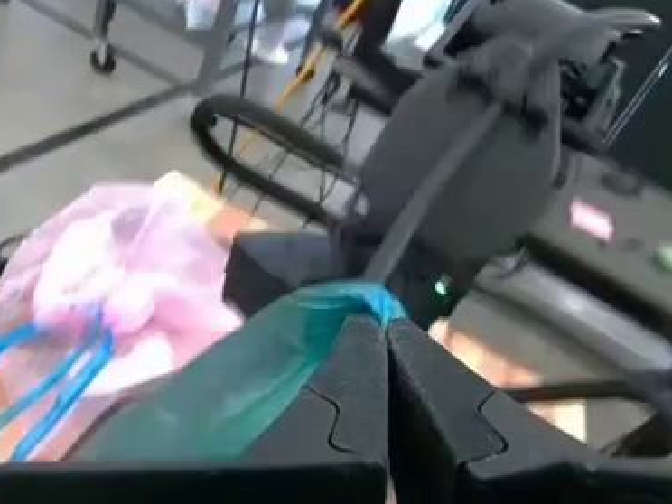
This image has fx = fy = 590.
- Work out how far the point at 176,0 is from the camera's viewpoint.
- 2.58 m.
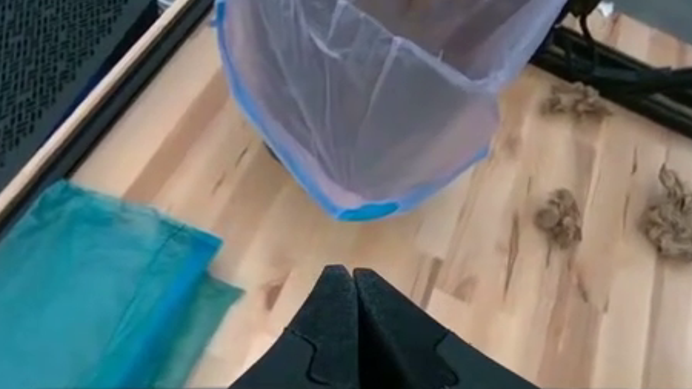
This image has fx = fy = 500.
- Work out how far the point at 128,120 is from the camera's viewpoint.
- 0.51 m.
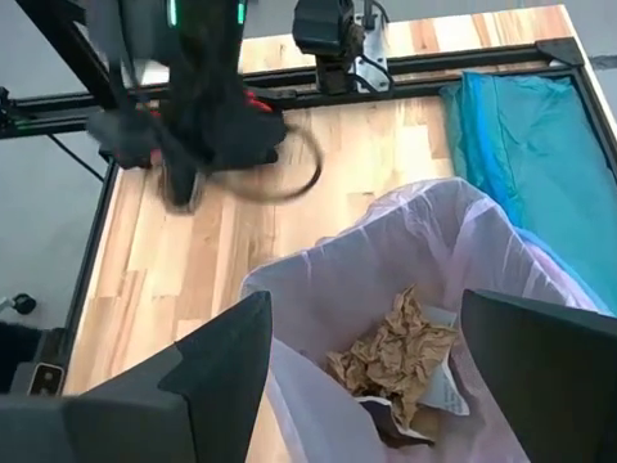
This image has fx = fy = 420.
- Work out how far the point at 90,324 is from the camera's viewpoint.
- 0.57 m.
